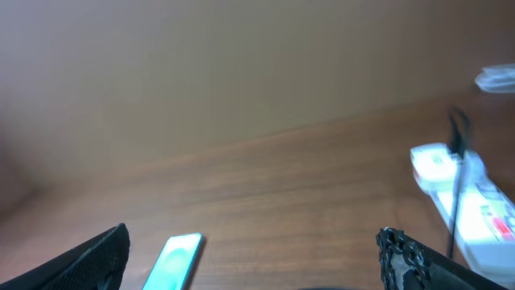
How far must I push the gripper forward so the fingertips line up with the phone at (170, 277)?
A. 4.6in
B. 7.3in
B. 7.3in

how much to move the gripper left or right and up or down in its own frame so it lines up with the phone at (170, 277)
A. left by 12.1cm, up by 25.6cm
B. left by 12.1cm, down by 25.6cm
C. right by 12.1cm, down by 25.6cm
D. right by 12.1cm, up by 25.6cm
B. left by 12.1cm, down by 25.6cm

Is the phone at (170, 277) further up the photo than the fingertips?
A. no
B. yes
A. no

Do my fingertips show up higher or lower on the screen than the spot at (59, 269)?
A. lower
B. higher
B. higher

